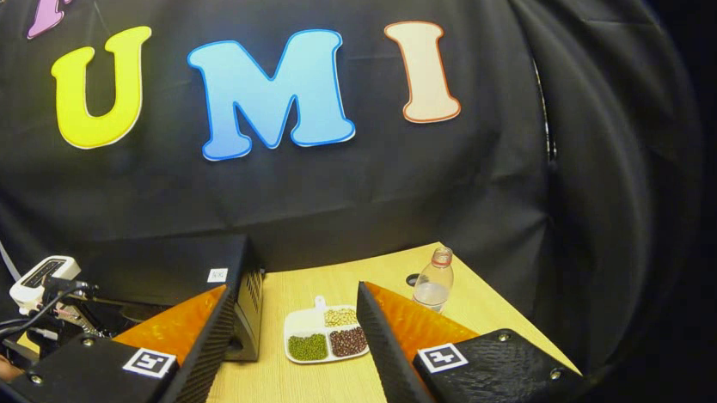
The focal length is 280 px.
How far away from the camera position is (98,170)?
0.425m

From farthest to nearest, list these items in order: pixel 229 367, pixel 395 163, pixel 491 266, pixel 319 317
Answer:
pixel 491 266 > pixel 395 163 > pixel 319 317 > pixel 229 367

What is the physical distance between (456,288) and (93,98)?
3.317 feet

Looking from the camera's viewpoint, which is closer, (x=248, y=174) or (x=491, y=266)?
(x=248, y=174)

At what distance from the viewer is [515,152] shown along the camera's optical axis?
79.4cm

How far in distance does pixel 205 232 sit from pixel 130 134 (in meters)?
0.326

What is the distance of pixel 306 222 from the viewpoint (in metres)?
0.652

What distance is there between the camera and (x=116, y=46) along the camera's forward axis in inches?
13.73

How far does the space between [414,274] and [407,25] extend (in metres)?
0.714

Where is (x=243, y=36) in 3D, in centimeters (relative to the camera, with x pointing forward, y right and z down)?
(46.6, -23.2, -41.3)

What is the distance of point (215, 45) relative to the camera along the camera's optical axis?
447mm

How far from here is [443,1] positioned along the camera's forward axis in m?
0.596

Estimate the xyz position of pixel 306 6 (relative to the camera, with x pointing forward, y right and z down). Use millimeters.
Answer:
(489, -89, -516)

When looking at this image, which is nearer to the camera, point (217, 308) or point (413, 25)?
point (217, 308)

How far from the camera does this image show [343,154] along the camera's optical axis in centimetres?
62.7

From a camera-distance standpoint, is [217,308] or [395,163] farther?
[395,163]

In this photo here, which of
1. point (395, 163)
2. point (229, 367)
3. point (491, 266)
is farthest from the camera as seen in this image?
point (491, 266)

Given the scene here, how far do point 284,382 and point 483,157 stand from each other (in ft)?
2.632

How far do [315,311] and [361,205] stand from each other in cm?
30.7

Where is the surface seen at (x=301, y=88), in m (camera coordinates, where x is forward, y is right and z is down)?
(0.542, -0.115, -0.276)

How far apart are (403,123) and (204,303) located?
637mm

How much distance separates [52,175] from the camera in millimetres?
350

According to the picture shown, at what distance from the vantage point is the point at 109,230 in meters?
0.474
